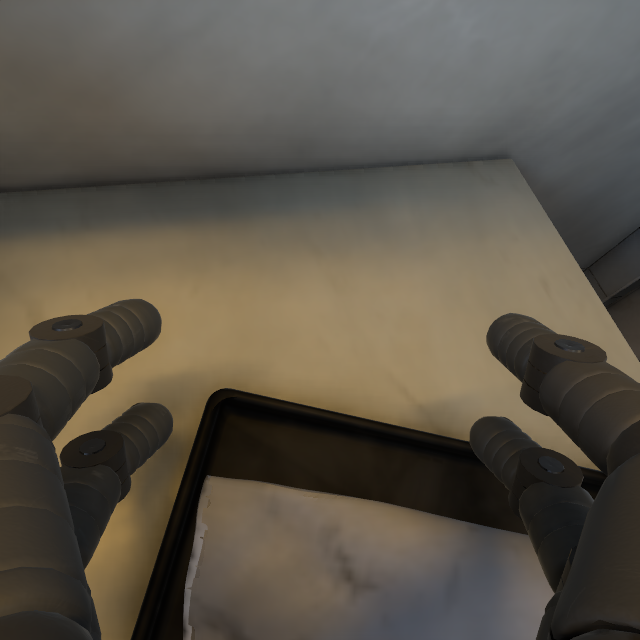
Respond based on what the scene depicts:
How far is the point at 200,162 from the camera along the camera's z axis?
227 millimetres

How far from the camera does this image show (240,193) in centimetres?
23.4

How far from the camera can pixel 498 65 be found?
0.222 meters

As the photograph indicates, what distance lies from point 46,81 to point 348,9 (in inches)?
5.11

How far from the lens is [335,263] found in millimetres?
223

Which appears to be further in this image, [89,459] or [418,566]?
[418,566]

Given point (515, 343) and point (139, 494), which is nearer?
point (515, 343)

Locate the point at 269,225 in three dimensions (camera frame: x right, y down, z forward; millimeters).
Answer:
(-28, -52, 227)

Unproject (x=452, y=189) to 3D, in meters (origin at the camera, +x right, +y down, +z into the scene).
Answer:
(0.084, -0.083, 0.265)

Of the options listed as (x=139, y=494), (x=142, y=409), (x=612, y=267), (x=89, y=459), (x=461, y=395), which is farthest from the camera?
(x=612, y=267)

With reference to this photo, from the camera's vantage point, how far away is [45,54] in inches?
6.41

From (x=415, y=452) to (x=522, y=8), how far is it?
213 millimetres

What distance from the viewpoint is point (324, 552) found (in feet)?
0.477

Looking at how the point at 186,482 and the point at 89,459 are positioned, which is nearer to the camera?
the point at 89,459

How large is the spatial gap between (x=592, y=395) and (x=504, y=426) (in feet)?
0.170

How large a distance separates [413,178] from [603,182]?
0.671 ft

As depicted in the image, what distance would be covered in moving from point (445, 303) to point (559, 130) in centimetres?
16.3

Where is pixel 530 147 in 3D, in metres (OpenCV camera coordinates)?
(0.146, -0.120, 0.288)

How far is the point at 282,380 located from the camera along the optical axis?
7.38 inches

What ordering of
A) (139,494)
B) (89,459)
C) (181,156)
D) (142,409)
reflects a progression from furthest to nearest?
(181,156) → (139,494) → (142,409) → (89,459)

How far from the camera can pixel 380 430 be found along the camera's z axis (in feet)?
0.558

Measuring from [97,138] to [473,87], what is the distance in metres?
0.199

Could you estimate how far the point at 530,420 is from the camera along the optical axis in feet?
0.651
